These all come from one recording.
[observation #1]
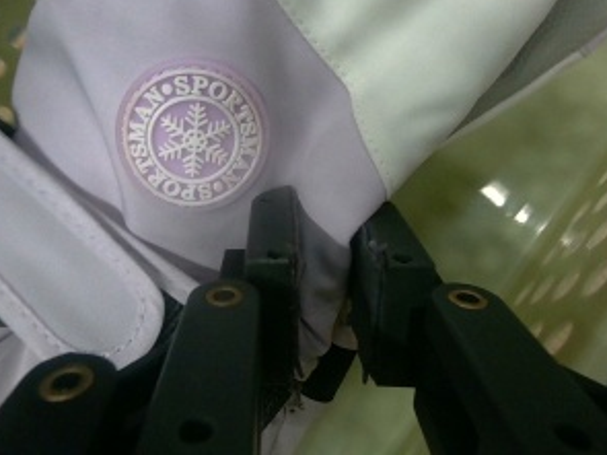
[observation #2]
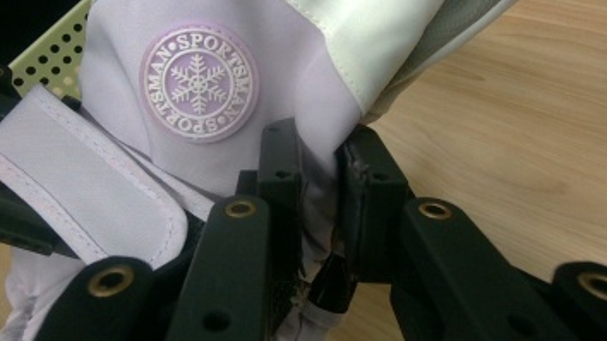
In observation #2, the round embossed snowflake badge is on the left.
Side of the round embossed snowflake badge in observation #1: left.
